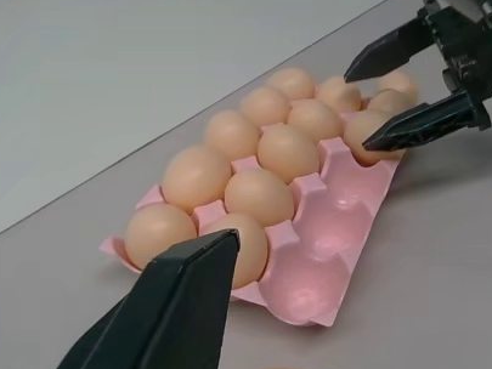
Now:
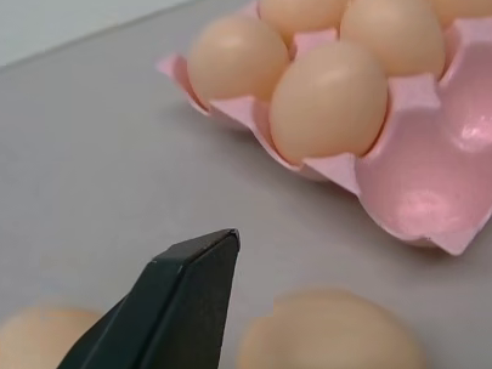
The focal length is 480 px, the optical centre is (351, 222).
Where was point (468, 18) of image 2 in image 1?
[301, 176]
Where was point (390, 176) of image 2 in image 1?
[278, 287]
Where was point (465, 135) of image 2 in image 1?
[318, 252]
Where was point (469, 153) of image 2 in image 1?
[322, 262]
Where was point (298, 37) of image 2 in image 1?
[196, 209]
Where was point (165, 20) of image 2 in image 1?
[72, 200]
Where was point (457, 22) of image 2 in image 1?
[296, 179]
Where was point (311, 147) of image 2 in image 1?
hidden
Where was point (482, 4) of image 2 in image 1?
[308, 168]
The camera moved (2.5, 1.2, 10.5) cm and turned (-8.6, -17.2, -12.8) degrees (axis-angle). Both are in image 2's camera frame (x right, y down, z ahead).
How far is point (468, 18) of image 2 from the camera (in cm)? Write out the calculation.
Match in image 1: (301, 176)
Lens distortion: small
With the camera's turn undone = (301, 176) rotated by (8.6, 17.2, 12.8) degrees = (467, 106)
Disparity in y = 106 - 18 = 88 px
Pixels from centre = 106 - 222 = -116 px
Depth = (focal length * move down - pixels from centre * move ahead) / disparity = (480 * 1.2 - (-116) * 10.5) / 88 = (576 - (-1218)) / 88 = 1794 / 88 = 20.4 cm
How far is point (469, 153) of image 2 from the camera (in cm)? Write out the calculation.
Match in image 1: (322, 262)
Lens distortion: small
With the camera's turn undone = (322, 262) rotated by (8.6, 17.2, 12.8) degrees = (467, 199)
Disparity in y = 199 - 153 = 46 px
Pixels from centre = 199 - 222 = -23 px
Depth = (focal length * move down - pixels from centre * move ahead) / disparity = (480 * 1.2 - (-23) * 10.5) / 46 = (576 - (-241.5)) / 46 = 817.5 / 46 = 17.8 cm
